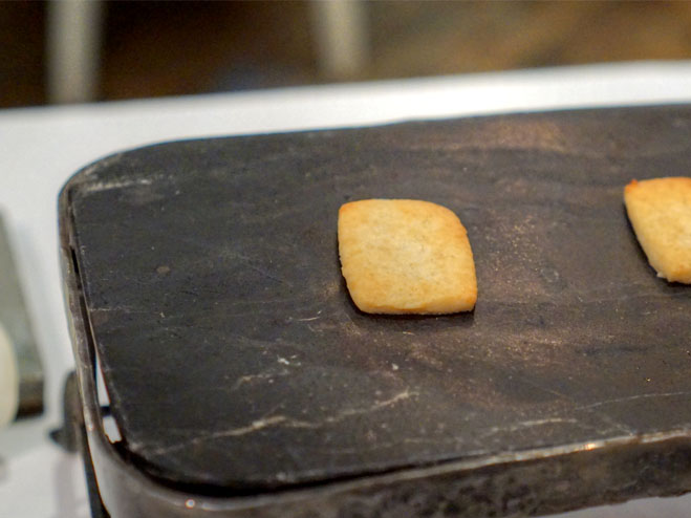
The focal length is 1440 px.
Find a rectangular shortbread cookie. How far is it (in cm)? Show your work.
Position in the image: (406, 257)
Endpoints: (338, 227), (477, 289)
Apparent size = √((477 - 338)² + (289 - 227)²) = 152 px
True size ≈ 3.8 cm
Distance = focal length × true size / apparent size = 1440 × 3.8 / 152 = 36.0 cm
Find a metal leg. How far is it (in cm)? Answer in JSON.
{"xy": [89, 483], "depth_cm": 37.4}
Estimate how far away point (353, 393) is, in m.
0.323
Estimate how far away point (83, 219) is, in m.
0.360
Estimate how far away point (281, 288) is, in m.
0.347
